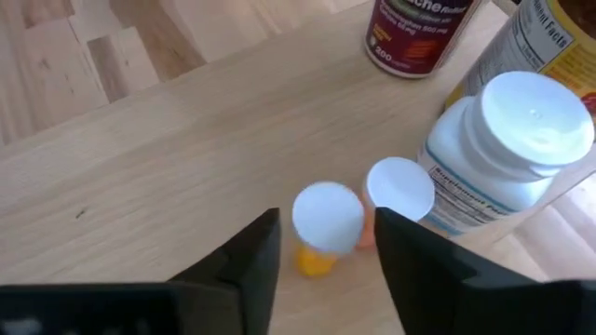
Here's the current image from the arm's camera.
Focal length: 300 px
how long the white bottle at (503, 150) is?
From one end to the other, the white bottle at (503, 150) is roughly 8.1 centimeters.
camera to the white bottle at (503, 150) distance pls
In this image, the depth of the white bottle at (503, 150) is roughly 10.0 centimeters.
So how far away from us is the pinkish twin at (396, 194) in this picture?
In camera coordinates, the pinkish twin at (396, 194) has a depth of 11.1 centimeters.
